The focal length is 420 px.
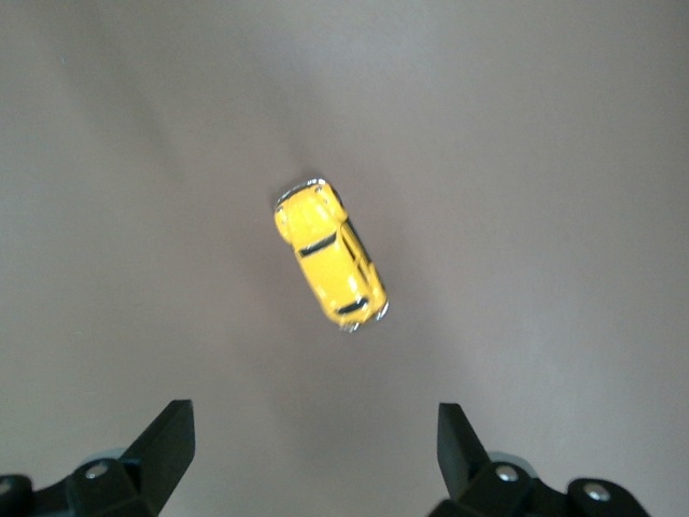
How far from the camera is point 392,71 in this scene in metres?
0.278

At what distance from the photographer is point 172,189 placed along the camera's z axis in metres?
0.306

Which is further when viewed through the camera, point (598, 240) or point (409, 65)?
point (598, 240)

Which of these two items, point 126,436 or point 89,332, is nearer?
point 89,332

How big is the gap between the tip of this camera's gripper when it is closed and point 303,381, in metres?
0.184

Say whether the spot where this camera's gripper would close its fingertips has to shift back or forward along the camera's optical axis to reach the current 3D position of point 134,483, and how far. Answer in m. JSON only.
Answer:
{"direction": "back", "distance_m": 0.054}

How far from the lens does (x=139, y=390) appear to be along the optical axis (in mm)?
351

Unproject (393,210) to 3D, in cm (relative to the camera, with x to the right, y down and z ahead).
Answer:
(3.3, -3.6, 30.3)

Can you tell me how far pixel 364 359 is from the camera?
0.333 metres

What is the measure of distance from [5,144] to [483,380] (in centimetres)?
40.5

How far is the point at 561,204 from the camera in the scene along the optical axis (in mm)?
294

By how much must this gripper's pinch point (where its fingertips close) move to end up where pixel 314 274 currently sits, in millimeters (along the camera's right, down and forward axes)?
(-11, -50, 116)

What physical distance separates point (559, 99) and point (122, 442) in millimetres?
444

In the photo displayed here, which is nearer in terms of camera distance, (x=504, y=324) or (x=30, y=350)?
(x=504, y=324)

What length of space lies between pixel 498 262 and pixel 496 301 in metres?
0.030

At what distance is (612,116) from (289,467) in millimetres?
371

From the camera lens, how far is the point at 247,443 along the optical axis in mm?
359

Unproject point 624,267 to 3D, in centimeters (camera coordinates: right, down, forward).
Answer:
(20.4, 0.5, 30.3)

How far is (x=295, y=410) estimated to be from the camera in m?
0.348

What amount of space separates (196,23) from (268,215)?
13.7 cm

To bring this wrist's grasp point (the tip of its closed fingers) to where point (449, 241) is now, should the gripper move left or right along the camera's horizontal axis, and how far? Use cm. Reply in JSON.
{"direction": "right", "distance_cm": 8.6}

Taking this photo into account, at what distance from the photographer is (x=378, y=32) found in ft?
0.894

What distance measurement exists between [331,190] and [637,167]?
0.212 metres

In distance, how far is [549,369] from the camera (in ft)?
1.073

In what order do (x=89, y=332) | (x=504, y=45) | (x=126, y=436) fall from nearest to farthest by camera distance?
(x=504, y=45) < (x=89, y=332) < (x=126, y=436)

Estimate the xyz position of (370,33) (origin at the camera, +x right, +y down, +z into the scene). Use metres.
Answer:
(0.016, -0.149, 0.273)

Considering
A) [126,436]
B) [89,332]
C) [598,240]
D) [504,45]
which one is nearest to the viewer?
[504,45]
